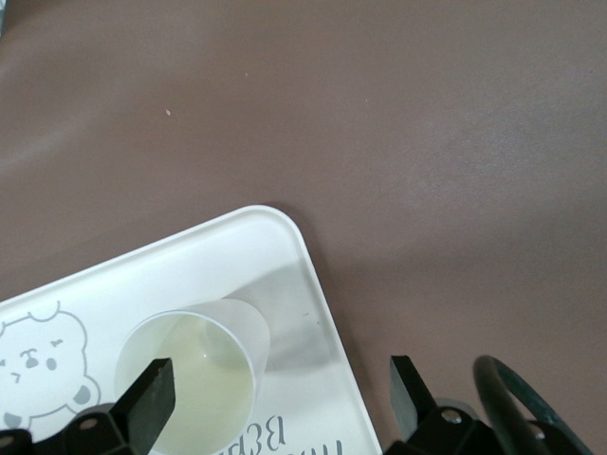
<question>depth of the spot at (175, 78)
I need it in centimeters.</question>
<answer>27.1 cm</answer>
<question>Say the depth of the spot at (450, 151). I need it in centimeters.</question>
<answer>25.0 cm</answer>
<question>Less than 40 cm between the lens and the spot at (551, 209)? Write 1 for yes and 0 for no.</question>
<answer>1</answer>
